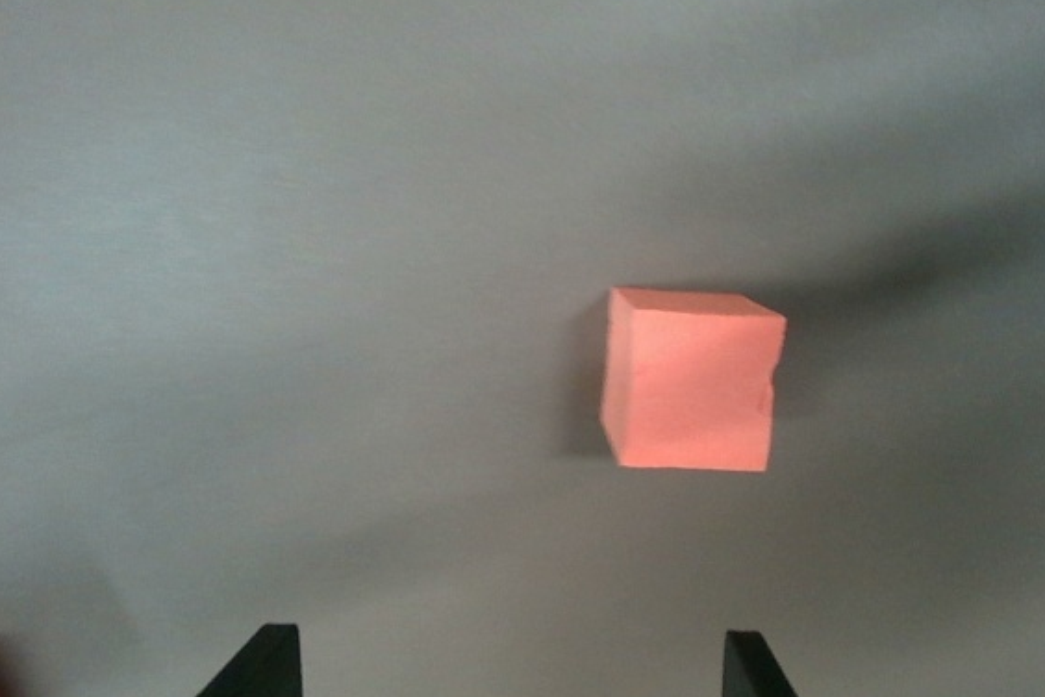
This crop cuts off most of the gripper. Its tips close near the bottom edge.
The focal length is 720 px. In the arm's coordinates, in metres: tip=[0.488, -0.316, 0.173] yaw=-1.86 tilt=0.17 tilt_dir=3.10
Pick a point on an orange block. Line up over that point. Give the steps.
Orange block: pixel (690, 354)
Spot straight below the gripper: (519, 436)
Error right in the picture ≈ 0.066 m
Error up in the picture ≈ 0.049 m
Picture right, in the arm's axes = (cos(yaw), sin(yaw)) = (cos(-1.86), sin(-1.86)) = (-0.285, -0.958)
Picture up, in the arm's axes = (-sin(yaw), cos(yaw)) = (0.958, -0.285)
Move = error right * picture right + error up * picture up = 0.066 * (-0.285, -0.958) + 0.049 * (0.958, -0.285) = (0.028, -0.077) m
New position = tip + move = (0.488, -0.316) + (0.028, -0.077) = (0.516, -0.393) m
Distance to move = sqrt(0.028^2 + (-0.077)^2) = 0.082 m
Lined up before moving (within 0.02 m)? 0.082 >= 0.02, so no
